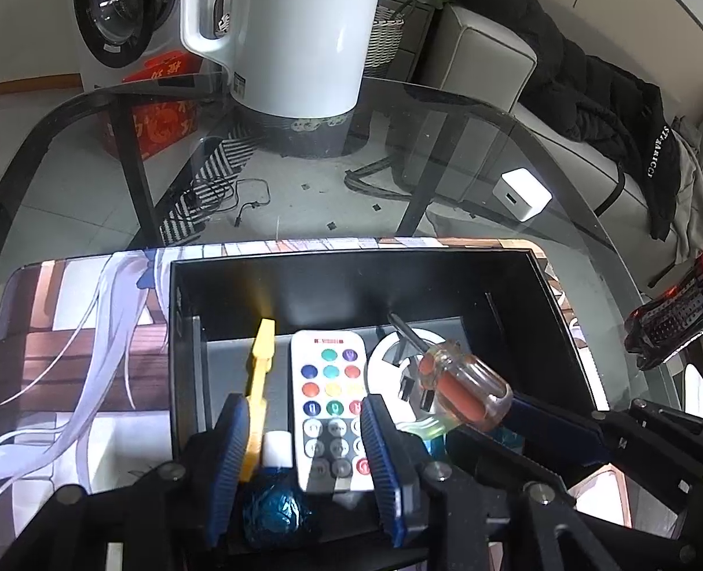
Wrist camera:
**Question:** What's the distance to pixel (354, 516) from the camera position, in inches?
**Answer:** About 5.7in

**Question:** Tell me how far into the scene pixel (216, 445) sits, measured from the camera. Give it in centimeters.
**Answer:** About 8.4cm

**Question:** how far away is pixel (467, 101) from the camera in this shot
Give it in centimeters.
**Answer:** About 47.6cm

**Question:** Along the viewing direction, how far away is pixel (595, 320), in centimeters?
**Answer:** About 27.5cm

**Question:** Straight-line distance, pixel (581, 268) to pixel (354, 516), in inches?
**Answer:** About 12.4in

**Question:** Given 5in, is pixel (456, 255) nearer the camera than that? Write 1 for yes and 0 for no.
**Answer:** 0

